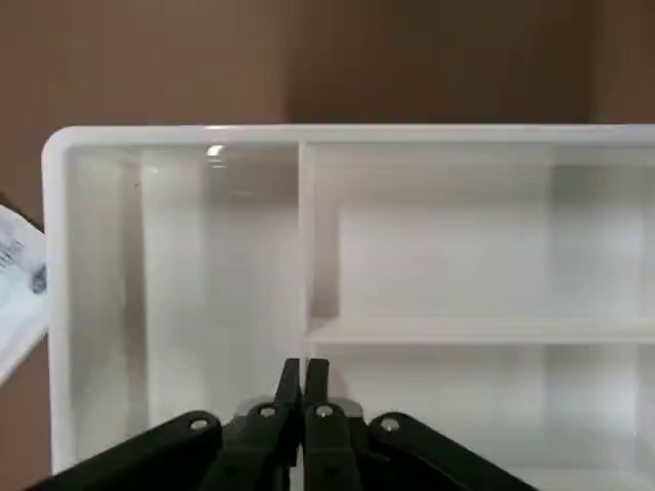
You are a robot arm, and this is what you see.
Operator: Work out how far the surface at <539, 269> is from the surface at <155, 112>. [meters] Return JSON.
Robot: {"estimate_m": 0.308}
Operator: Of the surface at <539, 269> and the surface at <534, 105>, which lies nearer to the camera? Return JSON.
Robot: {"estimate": "surface at <539, 269>"}
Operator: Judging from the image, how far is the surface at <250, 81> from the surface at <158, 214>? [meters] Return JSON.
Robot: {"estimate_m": 0.203}
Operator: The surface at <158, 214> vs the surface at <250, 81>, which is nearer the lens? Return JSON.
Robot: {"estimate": "surface at <158, 214>"}
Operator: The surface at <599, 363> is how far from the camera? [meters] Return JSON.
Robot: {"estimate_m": 0.169}
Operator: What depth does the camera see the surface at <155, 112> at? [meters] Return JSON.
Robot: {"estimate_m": 0.327}
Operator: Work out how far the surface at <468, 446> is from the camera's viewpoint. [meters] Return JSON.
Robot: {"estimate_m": 0.175}
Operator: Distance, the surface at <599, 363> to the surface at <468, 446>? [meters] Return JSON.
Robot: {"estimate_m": 0.067}
